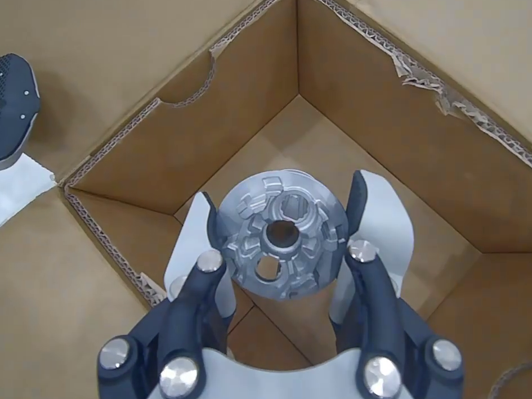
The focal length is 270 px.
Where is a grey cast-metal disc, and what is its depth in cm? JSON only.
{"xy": [281, 234], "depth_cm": 11.1}
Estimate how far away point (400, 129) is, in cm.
24.9
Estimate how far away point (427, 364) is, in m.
0.066
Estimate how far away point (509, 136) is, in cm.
16.9
